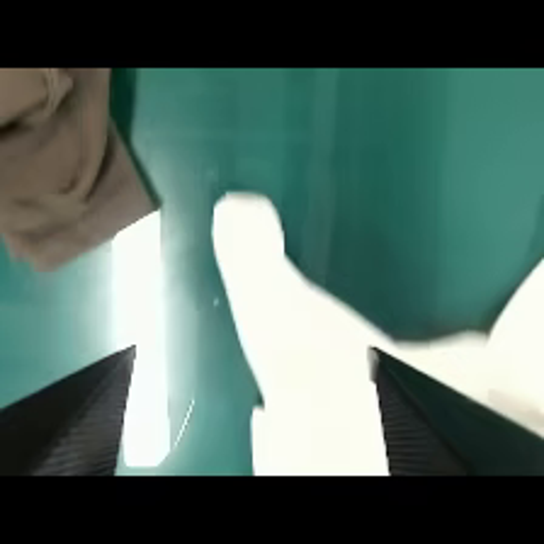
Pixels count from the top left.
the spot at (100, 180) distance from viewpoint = 0.339 meters.
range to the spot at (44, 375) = 0.365 meters.
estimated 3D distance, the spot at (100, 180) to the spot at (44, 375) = 0.127 meters.
